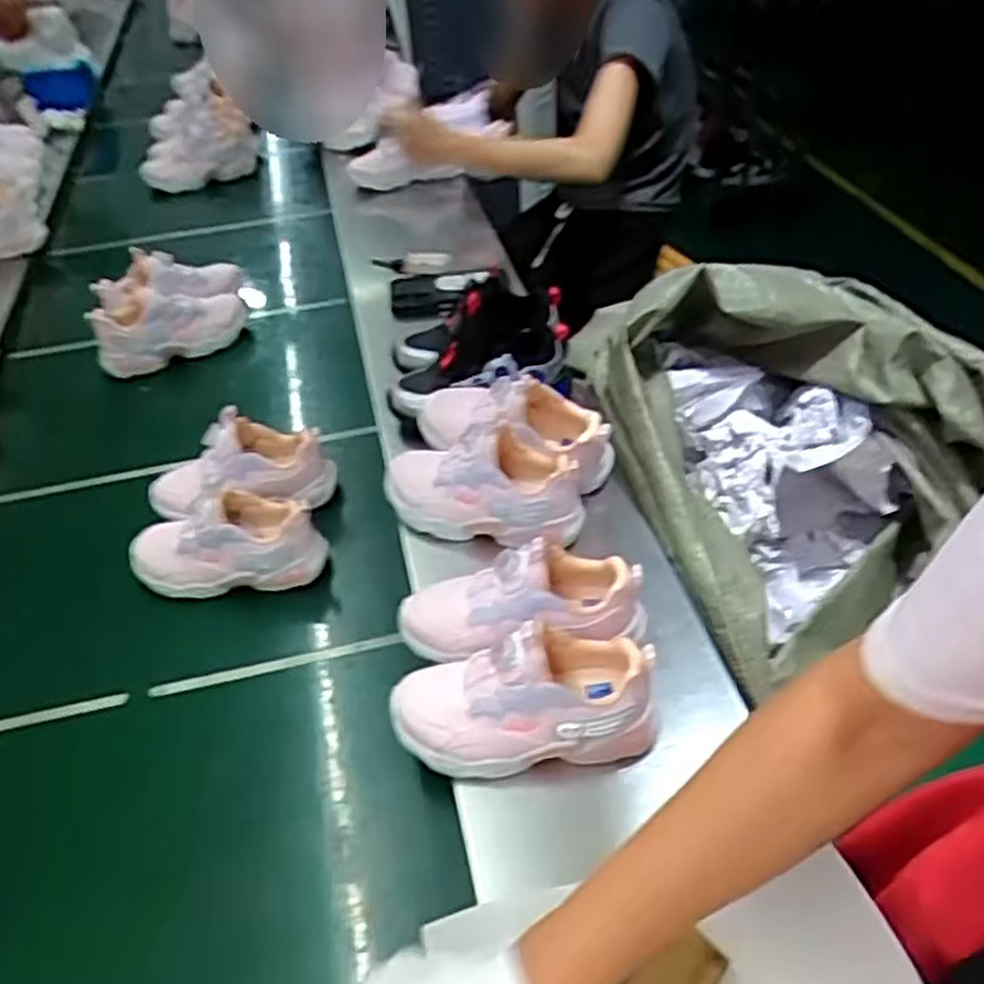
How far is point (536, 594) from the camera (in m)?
0.629
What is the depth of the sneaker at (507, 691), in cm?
61.7
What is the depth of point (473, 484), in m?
0.758
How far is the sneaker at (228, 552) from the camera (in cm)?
81.1
